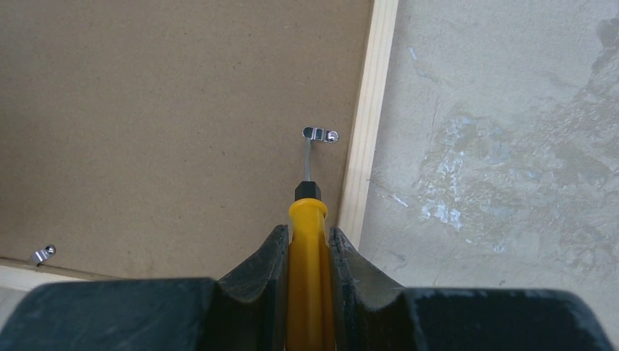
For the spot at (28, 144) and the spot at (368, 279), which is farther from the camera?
It would be the spot at (28, 144).
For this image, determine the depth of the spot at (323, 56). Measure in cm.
The depth is 20cm.
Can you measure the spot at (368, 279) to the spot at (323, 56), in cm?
Straight line: 16cm.
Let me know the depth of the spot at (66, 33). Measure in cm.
Roughly 21cm from the viewpoint.
